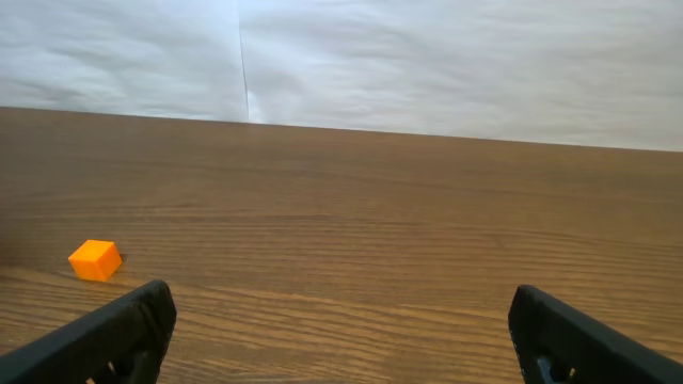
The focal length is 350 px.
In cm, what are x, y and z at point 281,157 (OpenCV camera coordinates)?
(-9.1, -6.0, 54.2)

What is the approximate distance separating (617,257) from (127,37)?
769mm

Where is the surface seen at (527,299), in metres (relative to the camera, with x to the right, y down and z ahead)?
(0.049, 0.027, 0.091)

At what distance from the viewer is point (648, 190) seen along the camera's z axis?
1.607ft

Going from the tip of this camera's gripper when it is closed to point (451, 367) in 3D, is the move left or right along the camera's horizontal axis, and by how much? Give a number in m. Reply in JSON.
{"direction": "right", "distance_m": 0.084}

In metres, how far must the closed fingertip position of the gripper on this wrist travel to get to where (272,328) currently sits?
0.209

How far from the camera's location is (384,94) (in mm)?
598

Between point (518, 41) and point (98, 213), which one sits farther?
point (518, 41)

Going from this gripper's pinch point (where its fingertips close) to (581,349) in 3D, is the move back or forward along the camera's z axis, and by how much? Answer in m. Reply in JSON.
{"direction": "back", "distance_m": 0.028}

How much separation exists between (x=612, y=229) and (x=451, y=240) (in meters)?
0.201

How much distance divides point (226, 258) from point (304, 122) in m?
0.354

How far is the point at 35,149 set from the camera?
0.537m

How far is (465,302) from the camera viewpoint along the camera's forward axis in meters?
0.314

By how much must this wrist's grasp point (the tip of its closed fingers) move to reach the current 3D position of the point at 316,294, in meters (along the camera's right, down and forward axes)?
(-0.021, 0.059, 0.216)

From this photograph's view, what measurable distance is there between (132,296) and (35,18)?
2.488 feet

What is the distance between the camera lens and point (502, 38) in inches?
20.94

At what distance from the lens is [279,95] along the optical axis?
2.028 feet

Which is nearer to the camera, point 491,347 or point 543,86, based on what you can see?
point 491,347

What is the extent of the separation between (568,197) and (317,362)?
403 mm

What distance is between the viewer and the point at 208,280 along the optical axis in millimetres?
328

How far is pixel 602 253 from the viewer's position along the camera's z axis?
374mm

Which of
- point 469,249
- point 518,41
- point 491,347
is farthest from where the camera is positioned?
point 518,41

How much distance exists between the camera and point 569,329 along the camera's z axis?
76 millimetres

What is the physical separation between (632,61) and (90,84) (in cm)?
91.6

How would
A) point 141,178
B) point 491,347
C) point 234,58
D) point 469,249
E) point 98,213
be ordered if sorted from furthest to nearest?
1. point 234,58
2. point 141,178
3. point 98,213
4. point 469,249
5. point 491,347

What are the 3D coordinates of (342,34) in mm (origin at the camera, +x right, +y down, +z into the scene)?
(3, -255, 552)

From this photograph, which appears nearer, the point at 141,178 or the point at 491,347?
the point at 491,347
